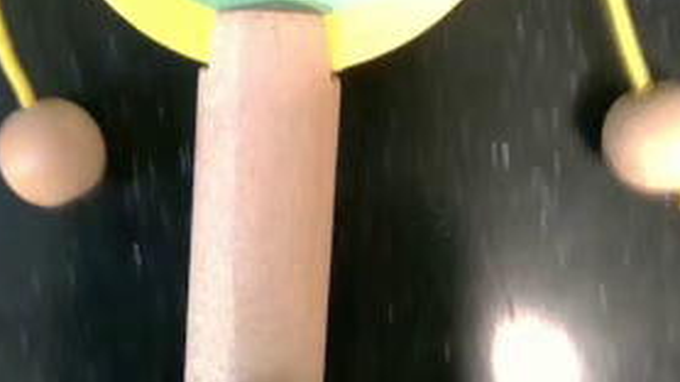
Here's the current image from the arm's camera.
Prompt: If I drew a straight line from the point at (382,3) to the point at (299,42), how long would it be? Measure in mm.
Response: 9mm.

Prompt: Distance of the point at (299,42) from the lens? Measure in mm.
Response: 78mm.

Prompt: how far away is the point at (676,133) from the camera in this shot
Measure in mm.
Response: 88mm.

Prompt: Distance of the point at (382,3) from the lens? Measure in mm.
Response: 78mm.

